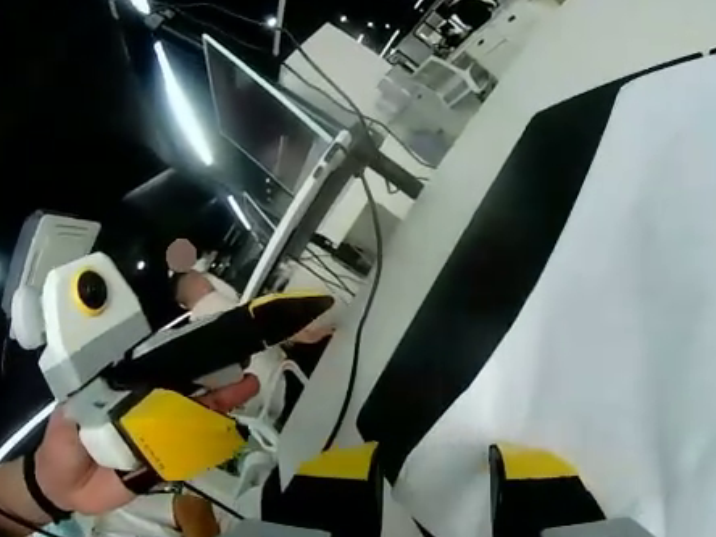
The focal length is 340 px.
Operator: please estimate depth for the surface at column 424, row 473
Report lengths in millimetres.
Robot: 133 mm
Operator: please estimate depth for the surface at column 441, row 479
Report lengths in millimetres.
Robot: 122 mm
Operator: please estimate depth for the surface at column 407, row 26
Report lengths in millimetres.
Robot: 4001 mm
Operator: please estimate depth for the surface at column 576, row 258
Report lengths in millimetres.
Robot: 130 mm
